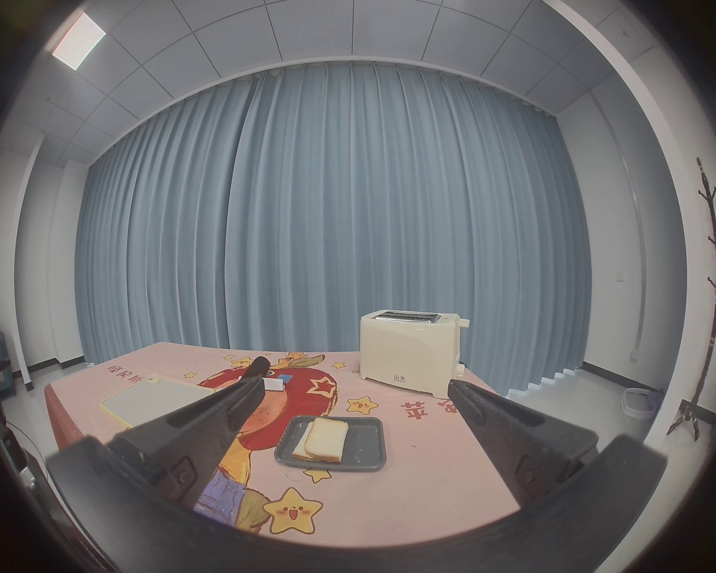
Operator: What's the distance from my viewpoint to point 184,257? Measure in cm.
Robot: Roughly 109.8 cm
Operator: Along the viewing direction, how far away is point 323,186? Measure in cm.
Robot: Roughly 108.5 cm
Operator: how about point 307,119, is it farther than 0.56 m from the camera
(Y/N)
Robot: Y
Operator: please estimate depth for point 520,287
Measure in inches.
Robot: Roughly 45.6 in
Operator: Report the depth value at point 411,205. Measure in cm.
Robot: Roughly 110.2 cm
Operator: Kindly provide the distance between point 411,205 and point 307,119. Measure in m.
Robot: Roughly 0.958 m
